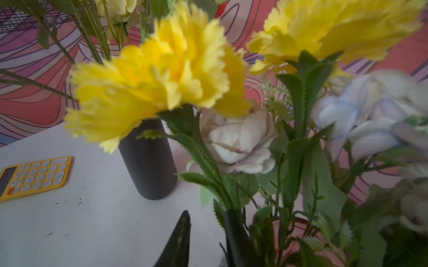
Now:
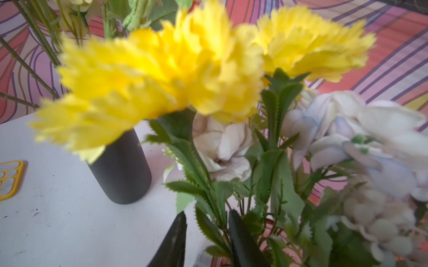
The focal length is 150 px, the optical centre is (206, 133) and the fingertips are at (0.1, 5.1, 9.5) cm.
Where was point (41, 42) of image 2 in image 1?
[92, 51]
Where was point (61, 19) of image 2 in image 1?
[108, 29]
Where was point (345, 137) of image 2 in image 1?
[394, 120]
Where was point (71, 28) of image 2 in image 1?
[115, 37]
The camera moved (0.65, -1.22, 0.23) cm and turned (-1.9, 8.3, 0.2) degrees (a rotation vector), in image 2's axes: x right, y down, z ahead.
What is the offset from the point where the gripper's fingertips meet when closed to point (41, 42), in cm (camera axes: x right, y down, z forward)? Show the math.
In image 1: (92, 51)
Lens distortion: small
With the camera's turn undone = (92, 51) rotated by (1.9, -8.3, -0.2) degrees = (50, 33)
Shift in x = 50 − 41 = 9 px, too small to triangulate
Estimated depth ≈ 17.5 cm
Right of the camera ≈ -19.4 cm
Down from the camera ≈ -9.9 cm
Offset = (right, down, depth) − fingertips = (-19.4, -9.9, 17.5) − (0.1, 5.1, 9.5) = (-19.5, -15.0, 8.0) cm
Would the fingertips close on that exact spot? no
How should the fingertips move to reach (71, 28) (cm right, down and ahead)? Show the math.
In image 1: (115, 37)
Lens distortion: small
With the camera's turn undone = (115, 37) rotated by (1.9, -8.3, -0.2) degrees = (79, 19)
Shift in y = 19 − 28 = -9 px, too small to triangulate
Estimated depth ≈ 18.1 cm
Right of the camera ≈ -16.4 cm
Down from the camera ≈ -11.8 cm
Offset = (right, down, depth) − fingertips = (-16.4, -11.8, 18.1) − (0.1, 5.1, 9.5) = (-16.5, -16.9, 8.6) cm
Would the fingertips close on that exact spot? no
